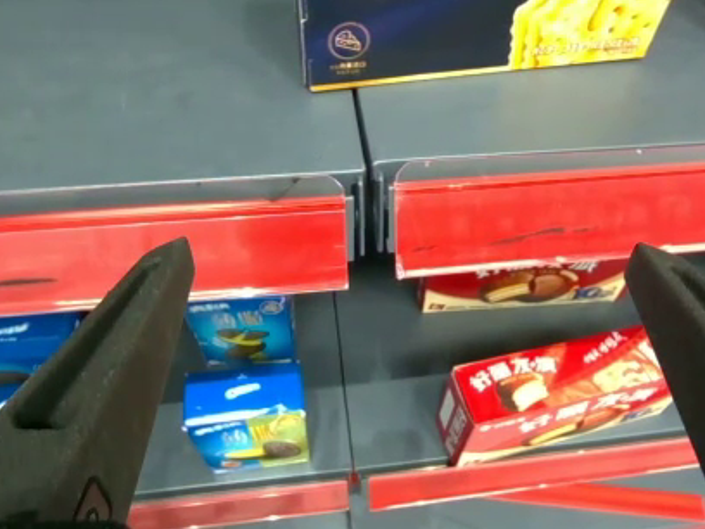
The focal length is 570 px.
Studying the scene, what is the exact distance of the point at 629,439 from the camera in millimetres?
547

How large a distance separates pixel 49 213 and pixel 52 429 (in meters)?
0.151

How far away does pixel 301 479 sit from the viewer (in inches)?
21.16

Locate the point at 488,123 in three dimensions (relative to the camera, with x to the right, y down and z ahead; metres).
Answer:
(0.055, -0.057, 0.228)

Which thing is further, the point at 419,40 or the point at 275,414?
the point at 275,414

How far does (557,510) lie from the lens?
0.575 meters

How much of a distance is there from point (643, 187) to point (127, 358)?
0.202 m

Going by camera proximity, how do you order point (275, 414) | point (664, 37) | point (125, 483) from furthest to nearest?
point (275, 414), point (664, 37), point (125, 483)

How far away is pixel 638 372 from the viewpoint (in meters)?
0.479

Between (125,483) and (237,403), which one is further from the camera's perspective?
(237,403)

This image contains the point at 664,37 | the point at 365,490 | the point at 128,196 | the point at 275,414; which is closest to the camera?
the point at 128,196

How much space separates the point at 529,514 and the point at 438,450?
0.413 feet

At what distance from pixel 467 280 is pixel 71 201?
448mm

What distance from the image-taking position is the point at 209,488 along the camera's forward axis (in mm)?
531

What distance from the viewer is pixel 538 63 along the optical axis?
9.71 inches

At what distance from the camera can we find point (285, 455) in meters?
0.519

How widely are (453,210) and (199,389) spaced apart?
0.316 meters

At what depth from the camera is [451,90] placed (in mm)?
240

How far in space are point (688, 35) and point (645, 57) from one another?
1.26 inches

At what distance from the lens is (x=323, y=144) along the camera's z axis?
22.1 cm

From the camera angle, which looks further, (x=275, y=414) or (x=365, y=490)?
(x=365, y=490)

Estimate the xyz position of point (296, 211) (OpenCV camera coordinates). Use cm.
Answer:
(-2.0, -1.9, 21.0)

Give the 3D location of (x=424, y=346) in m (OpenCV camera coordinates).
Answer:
(0.079, 0.090, 0.614)
